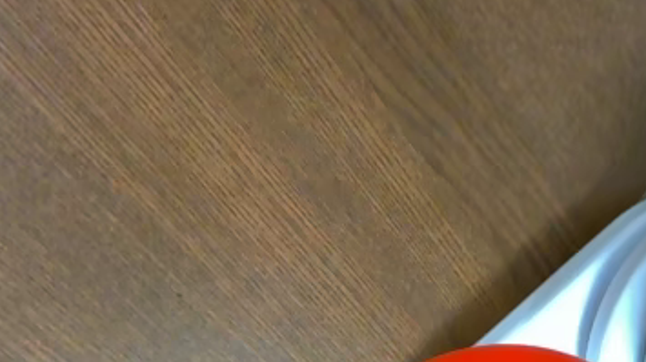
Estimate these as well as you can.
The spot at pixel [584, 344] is 26 millimetres above the tabletop.
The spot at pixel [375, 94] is 0 millimetres above the tabletop.
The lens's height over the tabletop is 233 millimetres.
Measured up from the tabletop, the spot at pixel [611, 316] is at 37 millimetres.
